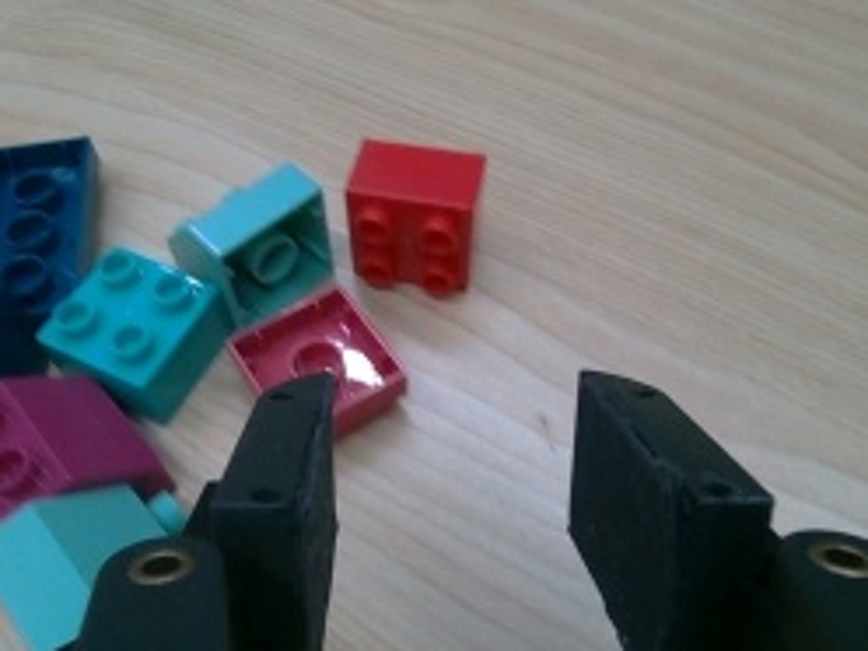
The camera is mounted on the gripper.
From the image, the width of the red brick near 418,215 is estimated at 3.1cm.
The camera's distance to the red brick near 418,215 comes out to 18.1cm.
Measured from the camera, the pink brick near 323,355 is 18.3cm away.
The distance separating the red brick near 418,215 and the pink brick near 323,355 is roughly 4.0cm.
